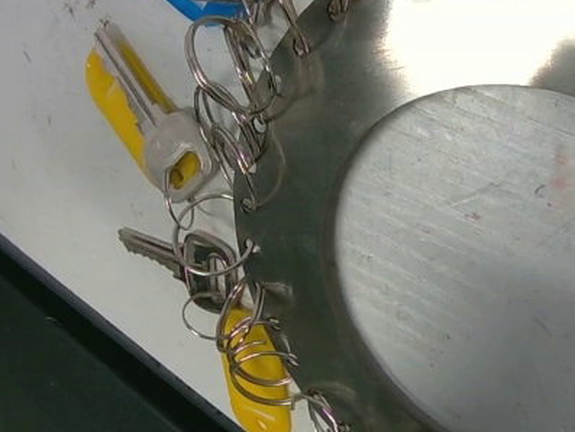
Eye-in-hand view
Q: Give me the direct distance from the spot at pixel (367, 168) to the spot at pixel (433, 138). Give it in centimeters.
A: About 1.7 cm, straight-line.
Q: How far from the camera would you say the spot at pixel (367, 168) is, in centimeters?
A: Estimated at 11.7 cm.
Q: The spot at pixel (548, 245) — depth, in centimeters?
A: I'd say 10.1 cm.
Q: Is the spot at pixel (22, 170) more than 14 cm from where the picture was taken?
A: yes
